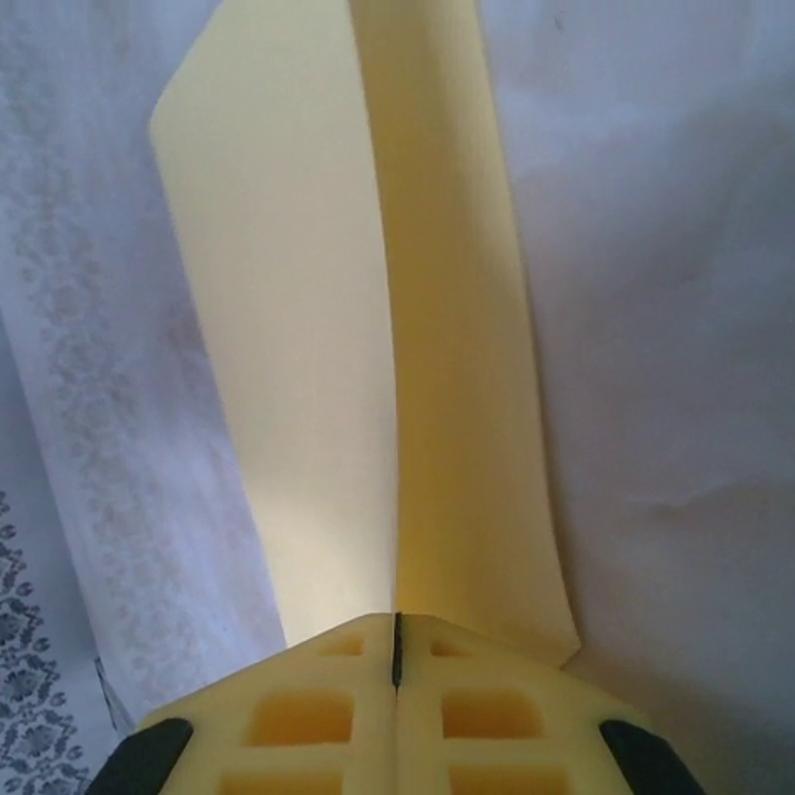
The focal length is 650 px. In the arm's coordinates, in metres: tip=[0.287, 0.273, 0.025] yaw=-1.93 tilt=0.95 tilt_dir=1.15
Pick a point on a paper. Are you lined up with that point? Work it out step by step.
Paper: at (327, 141)
Going straight down, the gripper lands at: (479, 608)
Gap right in the image ≈ -0.029 m
Gap up in the image ≈ 0.067 m
Image right, in the arm's axes = (cos(yaw), sin(yaw)) = (cos(-1.93), sin(-1.93)) = (-0.352, -0.936)
Image up, in the arm's axes = (-sin(yaw), cos(yaw)) = (0.936, -0.352)
Move = gap right × image right + gap up × image up = -0.029 × (-0.352, -0.936) + 0.067 × (0.936, -0.352) = (0.073, 0.004) m
Target = tip + move = (0.287, 0.273) + (0.073, 0.004) = (0.360, 0.277) m
Length of the move = √(0.073² + 0.004²) = 0.073 m
Lined up (within 0.02 m)? 0.073 ≥ 0.02, so no
